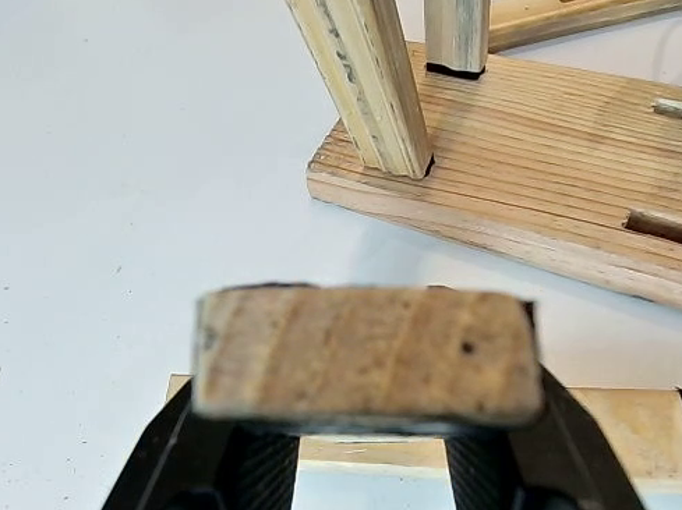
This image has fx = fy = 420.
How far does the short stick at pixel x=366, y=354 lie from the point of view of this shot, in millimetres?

~53 mm.

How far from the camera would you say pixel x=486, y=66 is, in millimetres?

~270 mm.

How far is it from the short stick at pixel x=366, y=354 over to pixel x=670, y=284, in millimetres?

~192 mm.

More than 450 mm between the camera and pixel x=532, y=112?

No.

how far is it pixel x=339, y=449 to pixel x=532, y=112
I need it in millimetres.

~209 mm.

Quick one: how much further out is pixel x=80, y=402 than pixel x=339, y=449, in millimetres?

~58 mm.

